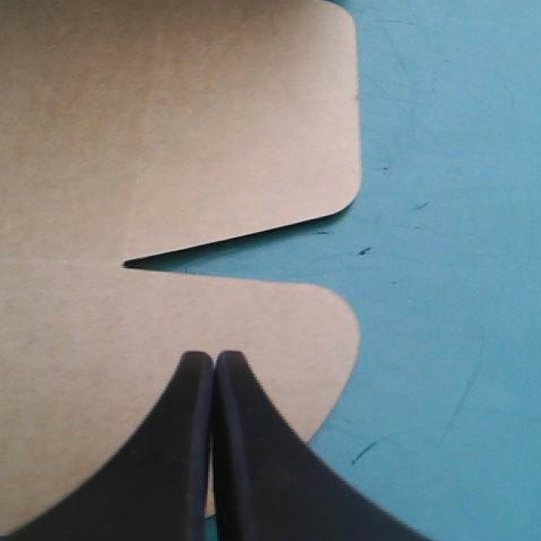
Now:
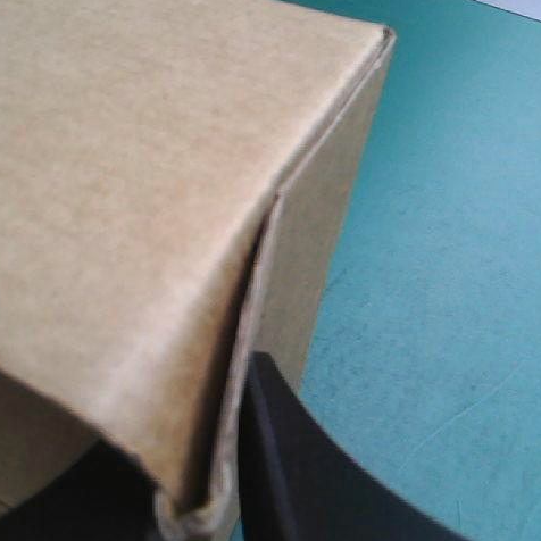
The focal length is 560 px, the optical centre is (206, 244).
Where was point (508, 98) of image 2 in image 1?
out of view
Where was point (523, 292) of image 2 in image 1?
out of view
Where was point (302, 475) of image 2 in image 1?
on the gripper
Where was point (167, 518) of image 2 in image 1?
on the gripper
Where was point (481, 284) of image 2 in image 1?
out of view
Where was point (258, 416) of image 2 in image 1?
on the gripper
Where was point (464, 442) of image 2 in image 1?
out of view
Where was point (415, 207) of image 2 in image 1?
out of view
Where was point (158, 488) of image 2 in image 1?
on the gripper
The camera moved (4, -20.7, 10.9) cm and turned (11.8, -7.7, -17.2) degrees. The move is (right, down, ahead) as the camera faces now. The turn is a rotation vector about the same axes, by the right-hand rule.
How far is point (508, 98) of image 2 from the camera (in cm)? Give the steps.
Same point in image 1: out of view, so can't triangulate
Depth: about 37.3 cm
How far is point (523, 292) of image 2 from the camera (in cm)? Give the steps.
Same point in image 1: out of view, so can't triangulate
Depth: about 28.8 cm
